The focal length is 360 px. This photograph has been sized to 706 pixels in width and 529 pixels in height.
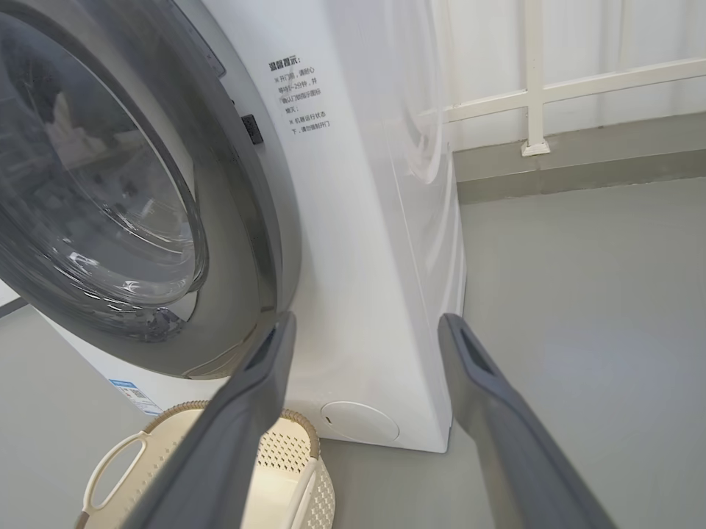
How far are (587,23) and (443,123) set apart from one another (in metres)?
0.56

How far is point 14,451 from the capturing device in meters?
0.72

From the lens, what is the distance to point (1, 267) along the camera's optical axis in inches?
16.48

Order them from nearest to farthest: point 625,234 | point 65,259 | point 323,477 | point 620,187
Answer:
point 323,477 < point 65,259 < point 625,234 < point 620,187

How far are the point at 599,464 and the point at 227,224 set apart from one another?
0.46 metres

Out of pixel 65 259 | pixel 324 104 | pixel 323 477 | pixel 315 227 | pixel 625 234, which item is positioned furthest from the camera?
pixel 625 234

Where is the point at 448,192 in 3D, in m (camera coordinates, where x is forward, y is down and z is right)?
(0.528, -0.107, 0.143)

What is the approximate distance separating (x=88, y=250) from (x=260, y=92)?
0.35 meters

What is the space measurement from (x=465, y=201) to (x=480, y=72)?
31.3 centimetres

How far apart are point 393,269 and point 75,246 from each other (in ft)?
1.33

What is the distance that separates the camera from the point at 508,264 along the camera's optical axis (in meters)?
0.70

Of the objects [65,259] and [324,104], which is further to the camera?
[65,259]

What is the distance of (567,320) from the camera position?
557 mm

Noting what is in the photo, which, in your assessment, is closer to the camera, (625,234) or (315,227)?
(315,227)

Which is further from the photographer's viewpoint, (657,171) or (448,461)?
(657,171)

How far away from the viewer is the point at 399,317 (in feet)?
1.02

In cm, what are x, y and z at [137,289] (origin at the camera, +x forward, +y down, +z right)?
(41.3, 2.9, -24.8)

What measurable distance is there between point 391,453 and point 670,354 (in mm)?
393

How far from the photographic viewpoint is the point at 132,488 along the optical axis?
44.9 centimetres

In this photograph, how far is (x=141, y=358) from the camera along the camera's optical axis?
424 mm

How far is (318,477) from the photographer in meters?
0.36

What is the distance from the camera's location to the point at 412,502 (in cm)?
41.6

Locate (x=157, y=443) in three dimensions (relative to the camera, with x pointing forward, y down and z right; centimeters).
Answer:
(48.5, 24.5, -26.7)
